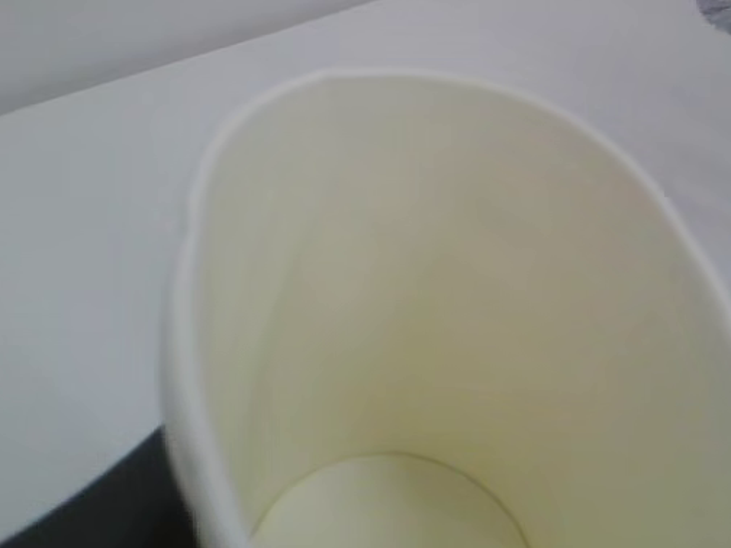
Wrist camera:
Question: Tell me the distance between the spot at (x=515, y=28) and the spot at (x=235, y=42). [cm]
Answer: 24.5 centimetres

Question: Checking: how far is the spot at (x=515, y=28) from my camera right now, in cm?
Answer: 62.2 centimetres

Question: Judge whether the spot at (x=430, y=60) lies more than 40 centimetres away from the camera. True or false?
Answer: True

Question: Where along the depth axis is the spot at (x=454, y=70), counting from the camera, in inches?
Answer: 21.7 inches

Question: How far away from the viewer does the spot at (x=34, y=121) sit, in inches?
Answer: 17.6 inches

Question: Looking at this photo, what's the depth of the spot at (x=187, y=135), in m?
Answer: 0.451 metres

